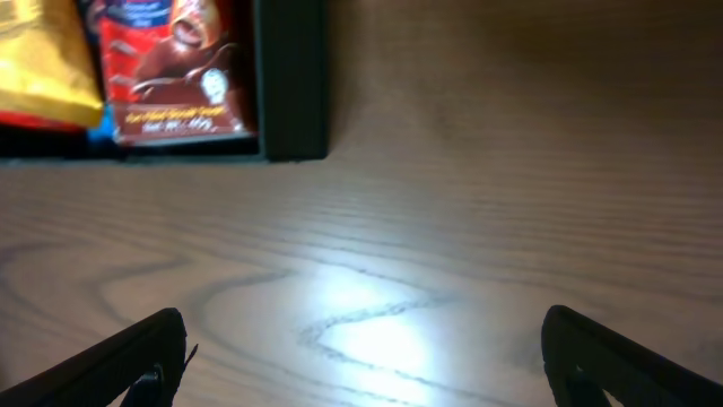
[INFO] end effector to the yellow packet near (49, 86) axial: 11.2 cm.
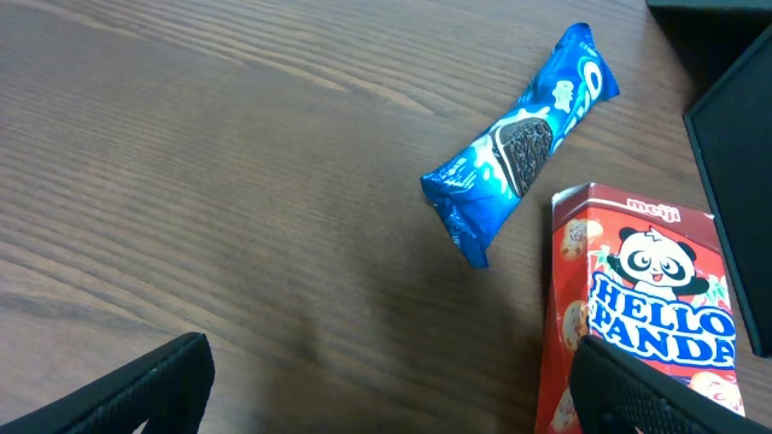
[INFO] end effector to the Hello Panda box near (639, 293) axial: 5.7 cm.
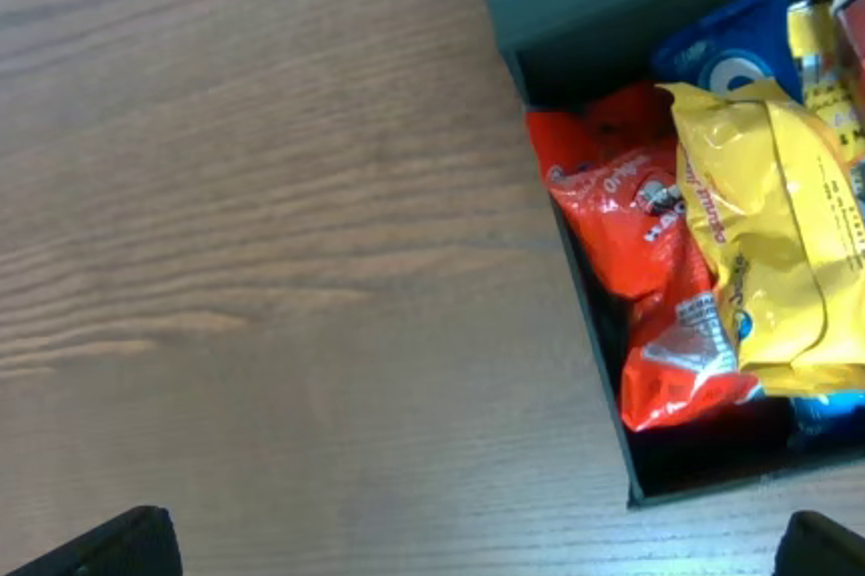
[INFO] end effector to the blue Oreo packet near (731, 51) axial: 20.1 cm.
